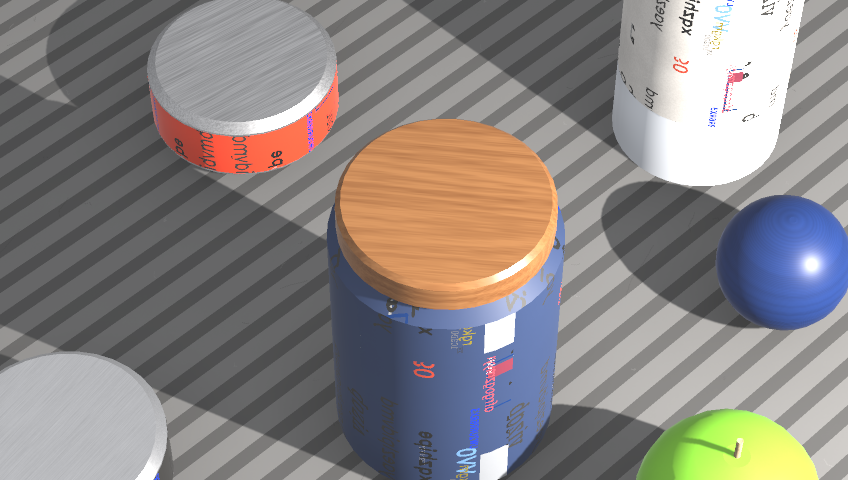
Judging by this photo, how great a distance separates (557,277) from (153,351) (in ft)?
0.662

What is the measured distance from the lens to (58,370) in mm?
866

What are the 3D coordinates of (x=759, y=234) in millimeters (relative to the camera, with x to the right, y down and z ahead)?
(137, -2, 886)

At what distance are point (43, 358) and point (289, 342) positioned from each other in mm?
107

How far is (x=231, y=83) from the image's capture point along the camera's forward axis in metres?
0.962

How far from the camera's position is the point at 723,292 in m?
0.908

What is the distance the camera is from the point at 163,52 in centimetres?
97.3

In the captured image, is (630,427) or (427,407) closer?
(427,407)

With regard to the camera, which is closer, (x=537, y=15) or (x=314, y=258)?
(x=314, y=258)

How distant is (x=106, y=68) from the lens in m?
1.015

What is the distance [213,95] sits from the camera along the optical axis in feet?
3.141

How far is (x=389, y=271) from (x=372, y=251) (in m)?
0.011

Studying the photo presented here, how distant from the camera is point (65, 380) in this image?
0.863 meters

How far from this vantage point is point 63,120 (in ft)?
3.265

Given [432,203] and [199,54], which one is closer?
[432,203]

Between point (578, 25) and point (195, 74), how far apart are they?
7.46 inches

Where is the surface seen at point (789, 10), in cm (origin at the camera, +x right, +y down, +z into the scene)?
(15.1, -9.5, 89.9)
